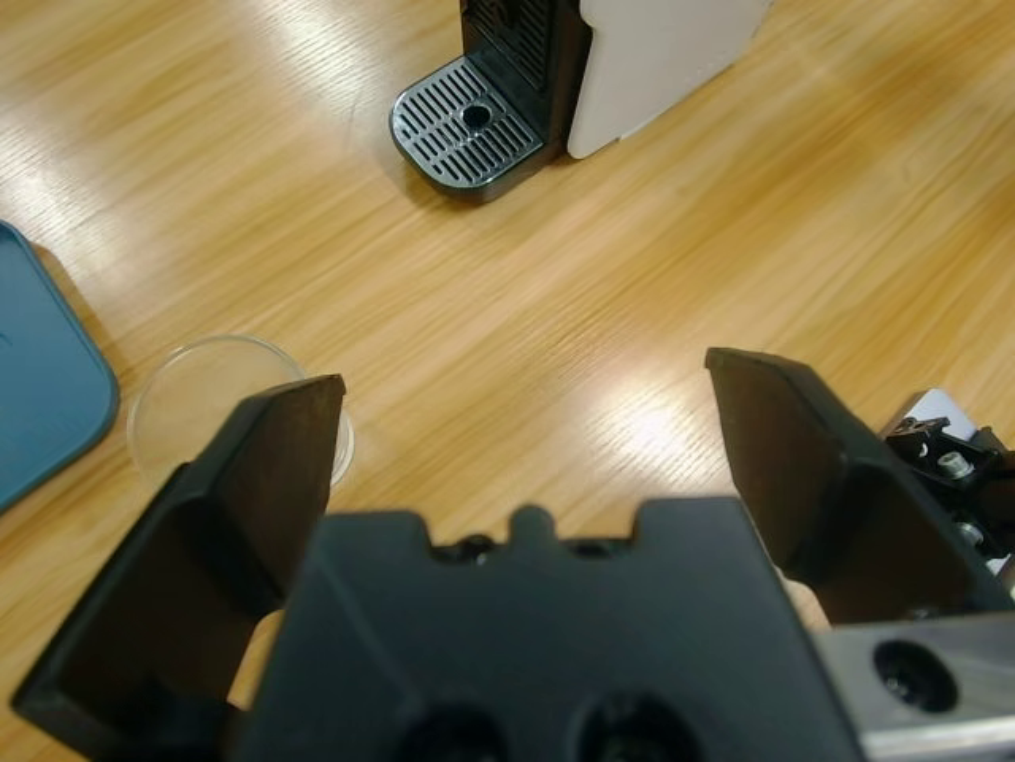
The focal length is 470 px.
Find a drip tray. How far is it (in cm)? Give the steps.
Pixel: (455, 127)
Endpoints: (414, 84), (510, 186)
Apparent span = √((510 - 414)² + (186 - 84)²) = 140 px
Real span ≈ 8.8 cm
Distance = focal length · real span / apparent span = 470 · 8.8 / 140 = 29.5 cm
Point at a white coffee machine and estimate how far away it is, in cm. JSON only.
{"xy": [555, 78], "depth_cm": 25.6}
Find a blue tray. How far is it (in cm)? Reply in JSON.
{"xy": [57, 384], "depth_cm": 26.6}
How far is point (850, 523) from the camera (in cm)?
7.7
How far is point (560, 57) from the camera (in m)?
0.243
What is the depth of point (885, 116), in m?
0.367
